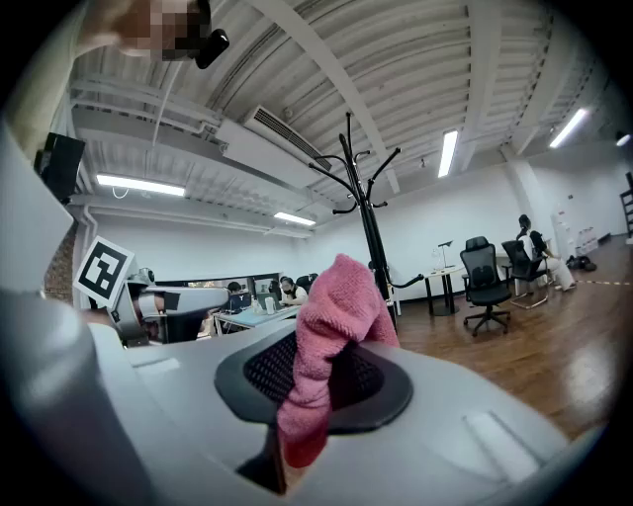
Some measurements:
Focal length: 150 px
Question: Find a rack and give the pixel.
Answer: (368, 217)

